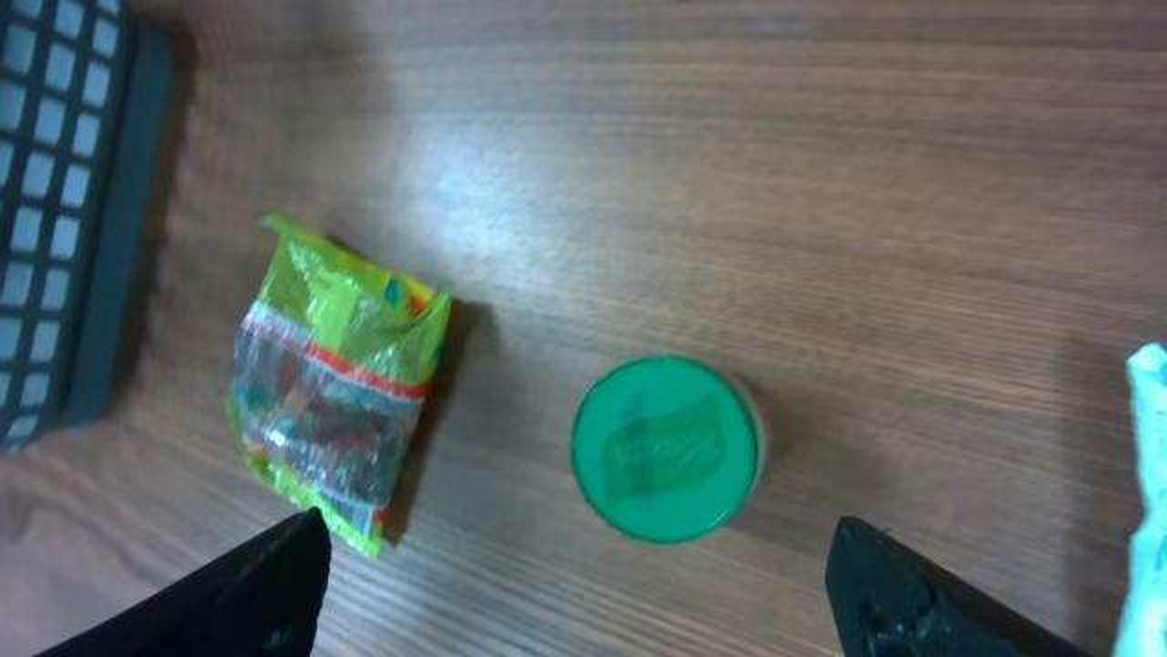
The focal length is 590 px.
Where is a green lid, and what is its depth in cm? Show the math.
Pixel: (666, 455)
Edges: (573, 449), (759, 449)
Size in the image = 759 - 573 = 186 px
True size ≈ 6.5 cm
Depth = focal length · true size / size in the image = 590 · 6.5 / 186 = 20.6 cm
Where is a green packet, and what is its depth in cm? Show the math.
Pixel: (341, 329)
Edges: (286, 494), (360, 260)
Size in the image = √((360 - 286)² + (494 - 260)²) = 245 px
True size ≈ 14.5 cm
Depth = focal length · true size / size in the image = 590 · 14.5 / 245 = 34.9 cm
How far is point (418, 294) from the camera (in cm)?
33.3
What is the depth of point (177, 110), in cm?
45.4
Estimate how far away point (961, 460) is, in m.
0.24
